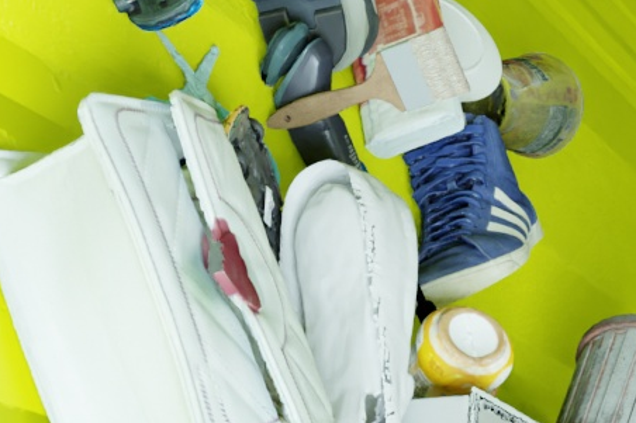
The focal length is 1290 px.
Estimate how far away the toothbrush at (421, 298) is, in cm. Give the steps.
Edges: (362, 161), (424, 319)
Physical size parallel to the image plane ≈ 11.9 cm
Apparent size = sqrt((424 - 362)^2 + (319 - 161)^2) = 170 px
Distance = focal length * physical size / apparent size = 1290 * 11.9 / 170 = 90.3 cm
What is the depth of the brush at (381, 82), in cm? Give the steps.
Edges: (269, 127), (458, 60)
Physical size parallel to the image plane ≈ 13.0 cm
Apparent size = sqrt((458 - 269)^2 + (127 - 60)^2) = 201 px
Distance = focal length * physical size / apparent size = 1290 * 13.0 / 201 = 83.4 cm
